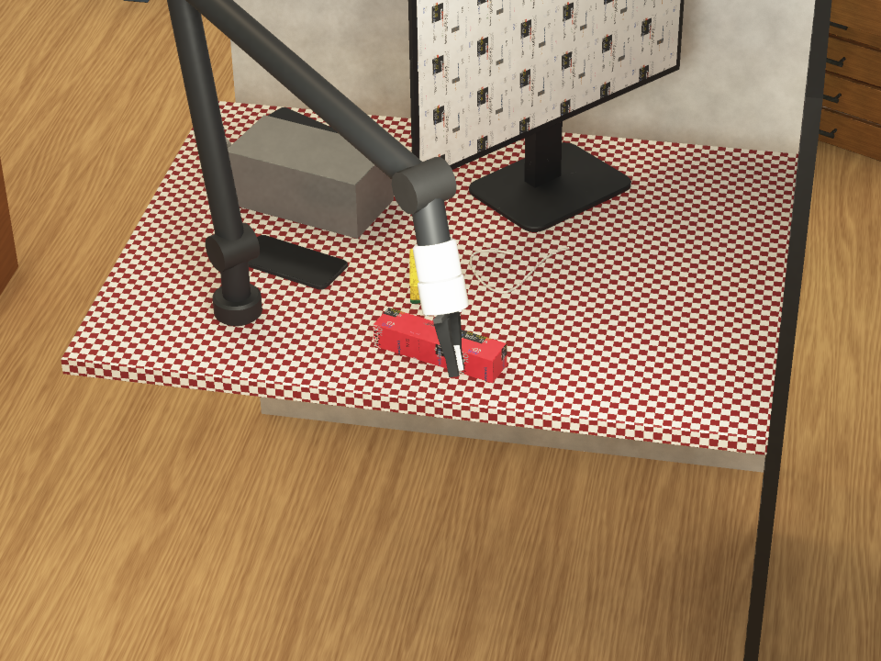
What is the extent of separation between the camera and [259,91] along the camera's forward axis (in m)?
3.638

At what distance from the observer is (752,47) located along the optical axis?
3396 mm

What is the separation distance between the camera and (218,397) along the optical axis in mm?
4138

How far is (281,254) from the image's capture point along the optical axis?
3.062 m

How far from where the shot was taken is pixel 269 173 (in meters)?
3.116

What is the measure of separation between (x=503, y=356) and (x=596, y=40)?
1.903 feet

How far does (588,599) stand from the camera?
3.655 m

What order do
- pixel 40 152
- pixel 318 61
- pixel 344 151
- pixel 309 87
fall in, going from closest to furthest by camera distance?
pixel 309 87, pixel 344 151, pixel 318 61, pixel 40 152

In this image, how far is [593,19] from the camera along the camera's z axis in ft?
10.126

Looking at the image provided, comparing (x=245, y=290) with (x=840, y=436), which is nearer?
(x=245, y=290)

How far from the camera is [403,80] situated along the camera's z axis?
140.38 inches

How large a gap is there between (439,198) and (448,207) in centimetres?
74.7

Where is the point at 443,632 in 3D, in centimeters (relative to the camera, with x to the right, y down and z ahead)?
(0.6, 53.5, 359.3)

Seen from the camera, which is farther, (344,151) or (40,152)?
(40,152)

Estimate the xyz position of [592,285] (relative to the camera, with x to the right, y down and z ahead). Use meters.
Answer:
(0.225, -0.067, 3.004)

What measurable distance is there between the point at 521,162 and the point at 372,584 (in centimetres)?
88.7

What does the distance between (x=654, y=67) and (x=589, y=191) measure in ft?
0.759

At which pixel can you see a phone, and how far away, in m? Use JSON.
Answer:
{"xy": [296, 263], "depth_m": 3.044}
